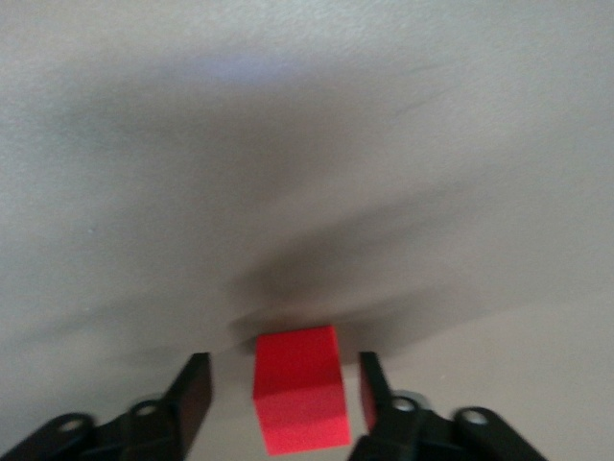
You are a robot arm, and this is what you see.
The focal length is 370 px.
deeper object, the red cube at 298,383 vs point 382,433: the red cube at 298,383
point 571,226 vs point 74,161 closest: point 74,161
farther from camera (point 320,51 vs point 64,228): point 64,228
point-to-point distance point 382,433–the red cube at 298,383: 5.5 cm
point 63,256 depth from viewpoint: 14.6 cm
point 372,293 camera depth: 16.3 cm
